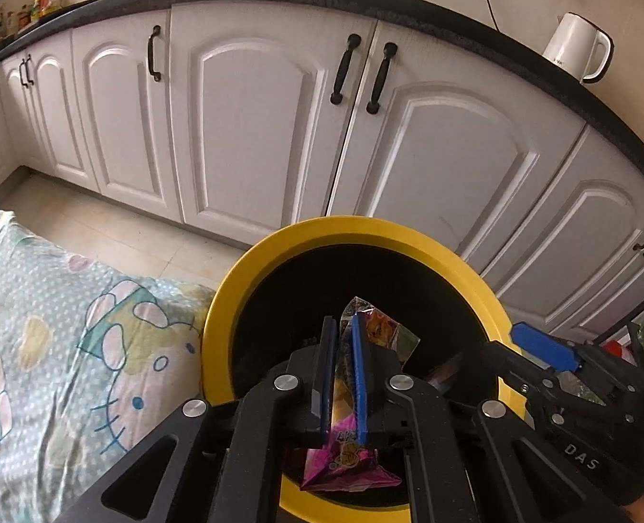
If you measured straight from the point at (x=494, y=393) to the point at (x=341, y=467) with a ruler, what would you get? about 0.208 metres
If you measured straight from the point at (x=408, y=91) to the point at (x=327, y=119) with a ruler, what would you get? about 0.147 metres
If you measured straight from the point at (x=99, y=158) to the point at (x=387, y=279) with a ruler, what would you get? about 0.898 metres
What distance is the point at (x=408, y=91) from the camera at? about 0.391 metres
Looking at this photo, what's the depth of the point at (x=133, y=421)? about 0.106 metres
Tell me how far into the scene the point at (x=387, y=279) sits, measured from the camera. about 0.309 metres
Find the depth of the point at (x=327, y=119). about 0.466 metres
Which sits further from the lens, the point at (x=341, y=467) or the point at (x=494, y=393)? the point at (x=494, y=393)
